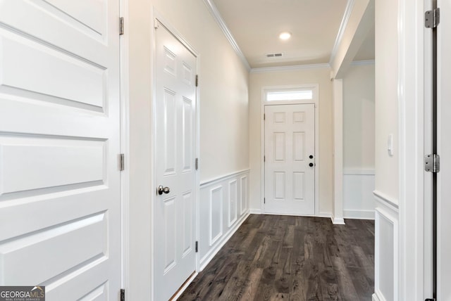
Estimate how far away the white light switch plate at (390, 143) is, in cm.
168.1
